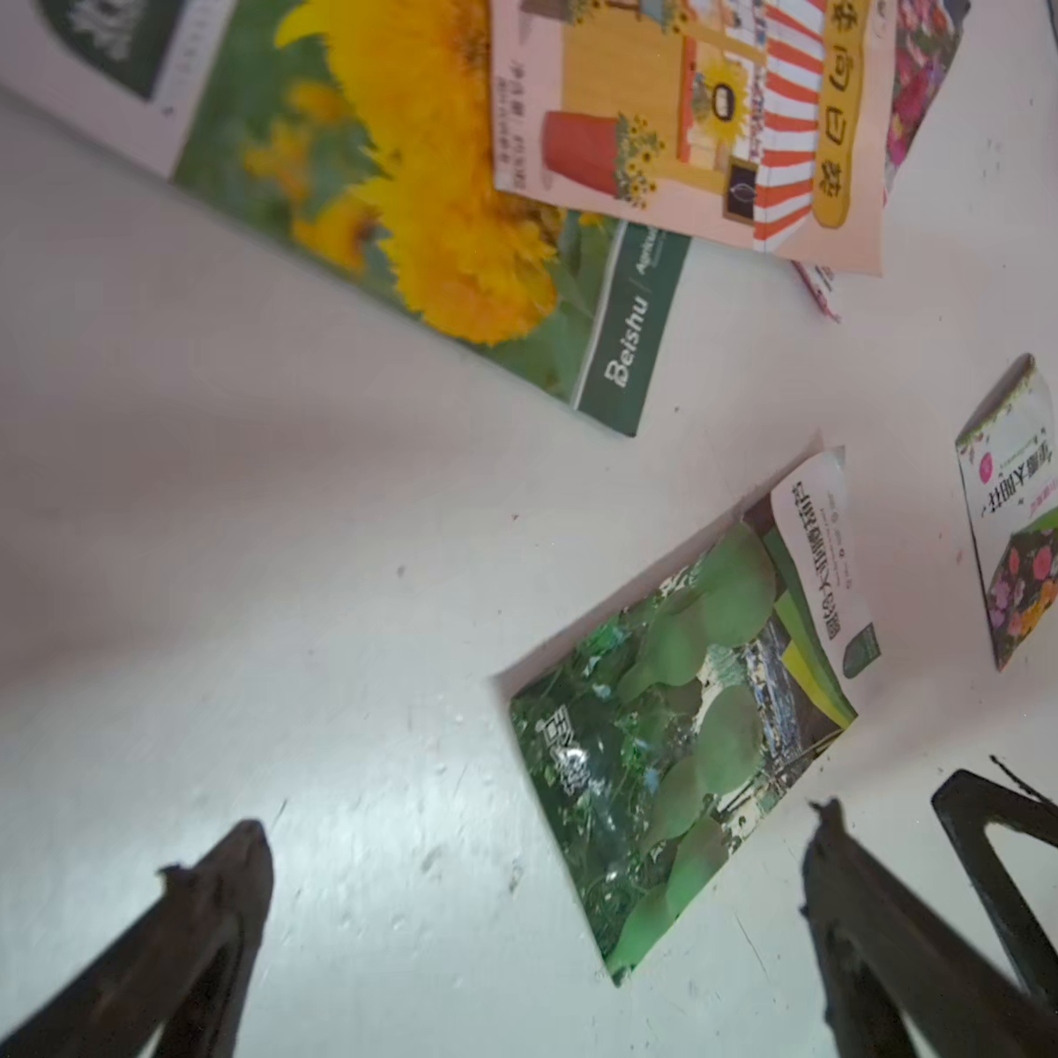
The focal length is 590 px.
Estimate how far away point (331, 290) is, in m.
0.138
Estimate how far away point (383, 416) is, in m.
0.147
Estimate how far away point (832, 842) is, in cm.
8.6
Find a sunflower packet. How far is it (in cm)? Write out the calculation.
Pixel: (1005, 446)
Endpoints: (999, 385), (1028, 635)
Size in the image = sqrt((1028 - 999)^2 + (635 - 385)^2) = 252 px
Physical size: about 15.0 cm
Depth = focal length * physical size / size in the image = 590 * 15.0 / 252 = 35.1 cm
